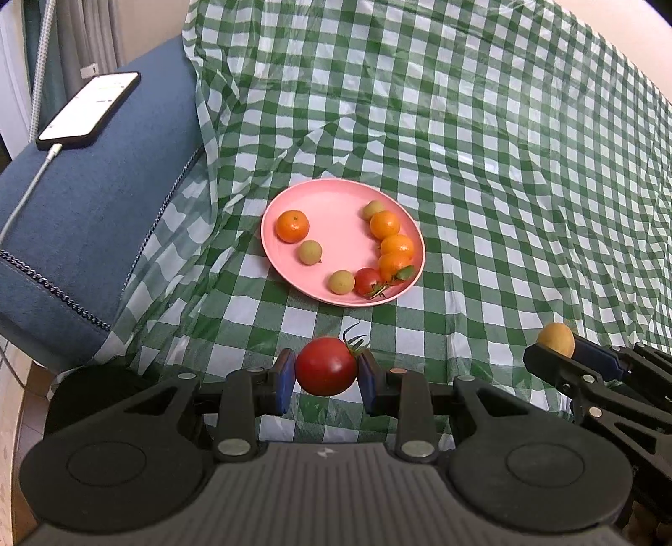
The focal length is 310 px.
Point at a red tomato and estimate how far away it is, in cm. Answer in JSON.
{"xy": [325, 365], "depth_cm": 13.1}
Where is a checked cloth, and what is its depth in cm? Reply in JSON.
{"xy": [504, 168], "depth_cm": 53.6}
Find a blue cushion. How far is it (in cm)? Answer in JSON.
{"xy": [83, 196], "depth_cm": 19.8}
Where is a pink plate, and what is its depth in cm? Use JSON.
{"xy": [336, 200], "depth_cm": 41.3}
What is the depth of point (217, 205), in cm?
35.9
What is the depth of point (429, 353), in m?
0.316
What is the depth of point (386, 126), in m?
0.552
